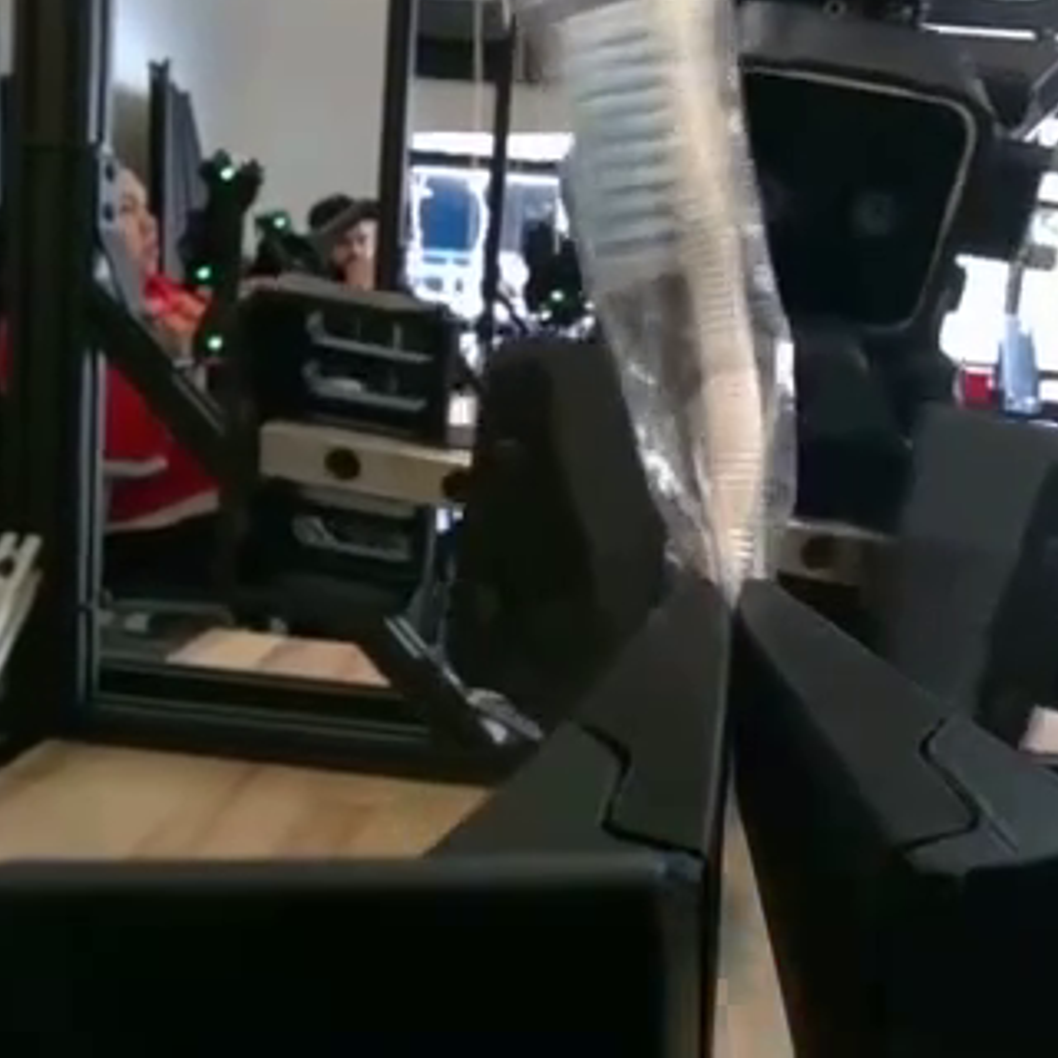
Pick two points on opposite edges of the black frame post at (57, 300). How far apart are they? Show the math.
Actual size ≈ 4.0 cm
Endpoints: (5, 299), (88, 301)
Apparent size = √((88 − 5)² + (301 − 299)²) = 83 px
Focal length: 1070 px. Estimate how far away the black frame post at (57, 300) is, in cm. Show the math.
Distance from the camera = focal length × actual size ÷ apparent size = 1070 × 4.0 ÷ 83 = 51.6 cm
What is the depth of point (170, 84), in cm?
359.4
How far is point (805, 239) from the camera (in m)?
0.189
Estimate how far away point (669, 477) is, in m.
0.113
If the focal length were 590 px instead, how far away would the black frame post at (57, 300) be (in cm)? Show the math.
Distance from the camera = focal length × actual size ÷ apparent size = 590 × 4.0 ÷ 83 = 28.4 cm
